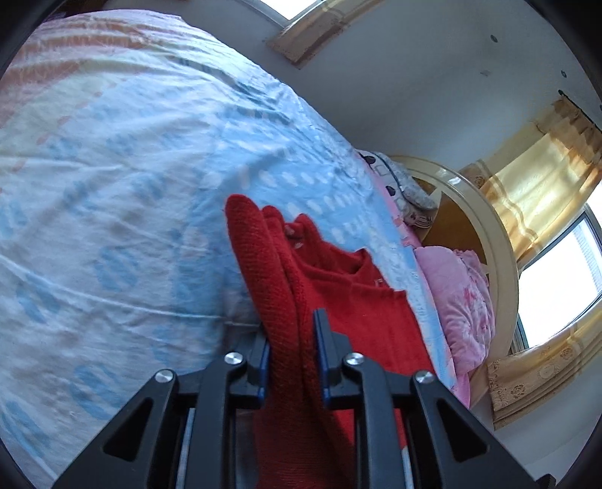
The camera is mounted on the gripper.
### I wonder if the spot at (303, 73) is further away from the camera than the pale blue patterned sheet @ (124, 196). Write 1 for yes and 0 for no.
1

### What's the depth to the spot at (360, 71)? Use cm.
141.4 centimetres

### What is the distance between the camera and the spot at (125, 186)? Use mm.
124 millimetres

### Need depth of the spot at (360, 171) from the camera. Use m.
0.869 metres

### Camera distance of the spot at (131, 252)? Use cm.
11.2 centimetres

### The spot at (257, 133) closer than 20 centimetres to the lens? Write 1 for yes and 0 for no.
0

